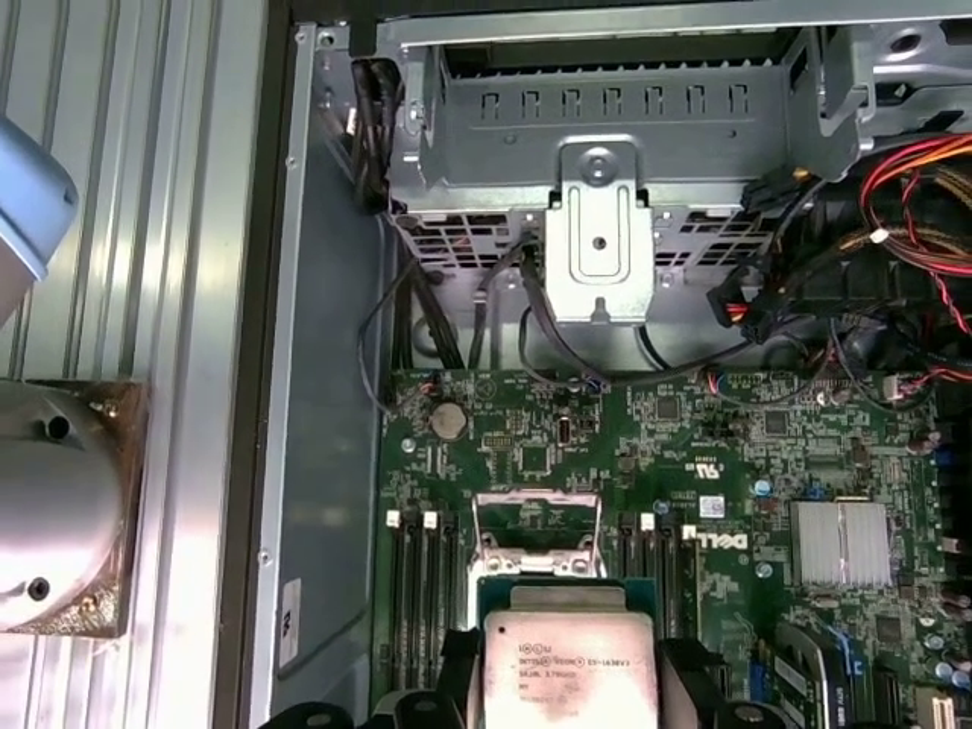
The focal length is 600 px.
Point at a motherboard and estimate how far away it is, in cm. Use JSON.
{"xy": [764, 517], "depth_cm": 32.6}
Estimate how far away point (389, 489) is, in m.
0.337
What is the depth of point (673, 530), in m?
0.328
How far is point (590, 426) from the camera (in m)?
0.336
